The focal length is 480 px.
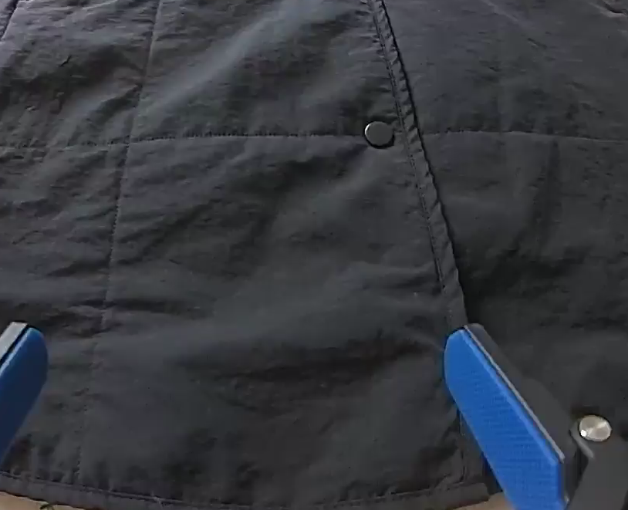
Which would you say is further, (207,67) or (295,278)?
(207,67)

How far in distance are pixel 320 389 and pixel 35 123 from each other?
204 millimetres

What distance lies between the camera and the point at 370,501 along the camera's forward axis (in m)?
0.15

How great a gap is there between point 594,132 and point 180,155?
0.794 feet

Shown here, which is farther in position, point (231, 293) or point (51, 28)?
point (51, 28)

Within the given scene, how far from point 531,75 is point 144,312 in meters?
0.26

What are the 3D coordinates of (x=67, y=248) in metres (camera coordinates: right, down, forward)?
(-0.113, -0.001, 0.198)

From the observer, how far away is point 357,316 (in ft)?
0.60

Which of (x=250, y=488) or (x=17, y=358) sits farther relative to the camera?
(x=250, y=488)

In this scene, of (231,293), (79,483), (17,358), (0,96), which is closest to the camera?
(17,358)

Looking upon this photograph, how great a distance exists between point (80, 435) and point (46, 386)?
27mm

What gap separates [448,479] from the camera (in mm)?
152

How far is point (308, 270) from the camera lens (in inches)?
7.98

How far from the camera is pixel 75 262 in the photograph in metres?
0.20

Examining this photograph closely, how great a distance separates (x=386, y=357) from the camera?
17.6 centimetres

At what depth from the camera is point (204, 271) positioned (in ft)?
0.66

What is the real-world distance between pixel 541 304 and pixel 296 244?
118 millimetres

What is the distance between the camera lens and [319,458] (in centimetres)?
15.8

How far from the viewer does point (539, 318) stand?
20.1 centimetres

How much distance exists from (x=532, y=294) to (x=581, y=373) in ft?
0.15

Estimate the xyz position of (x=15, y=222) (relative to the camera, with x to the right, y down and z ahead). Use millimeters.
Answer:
(-145, -13, 199)

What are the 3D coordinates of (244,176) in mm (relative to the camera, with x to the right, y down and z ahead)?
(-33, -37, 222)

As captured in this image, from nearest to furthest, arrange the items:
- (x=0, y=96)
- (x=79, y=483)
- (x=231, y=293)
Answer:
(x=79, y=483) → (x=231, y=293) → (x=0, y=96)
